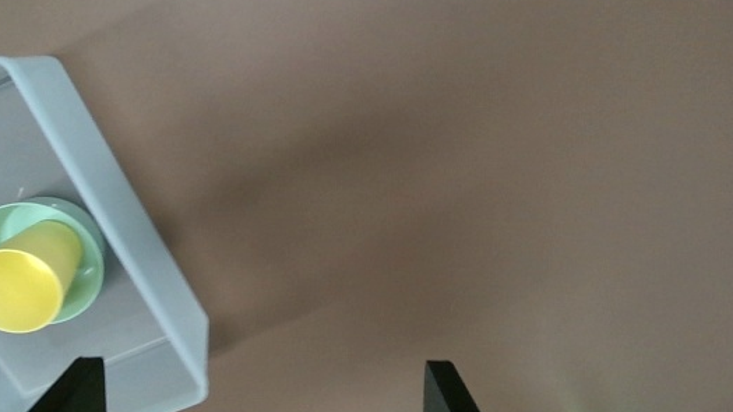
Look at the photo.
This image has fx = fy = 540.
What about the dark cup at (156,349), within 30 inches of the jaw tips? No dark cup in view, so I can't say.
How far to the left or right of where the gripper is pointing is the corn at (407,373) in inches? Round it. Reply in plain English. I don't see the corn anywhere in the frame.
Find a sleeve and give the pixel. I don't see the sleeve anywhere in the frame.
